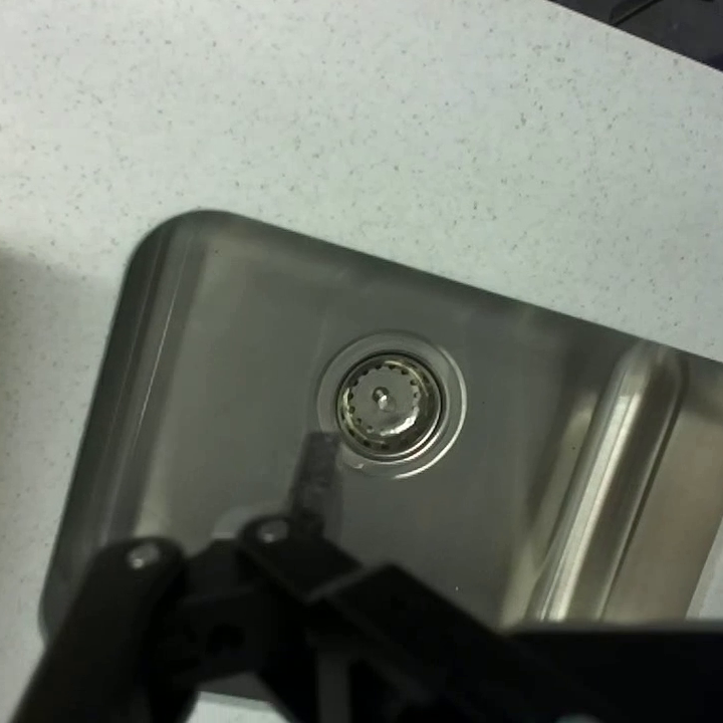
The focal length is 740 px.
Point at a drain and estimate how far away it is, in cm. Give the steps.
Pixel: (388, 395)
Edges: (386, 354), (392, 459)
Apparent size = √((392 − 386)² + (459 − 354)²) = 105 px
True size ≈ 8.6 cm
Distance from the camera = focal length × true size / apparent size = 740 × 8.6 / 105 = 60.6 cm
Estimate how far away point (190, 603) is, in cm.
10.8
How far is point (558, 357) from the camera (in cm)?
58.2
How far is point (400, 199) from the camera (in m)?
0.390
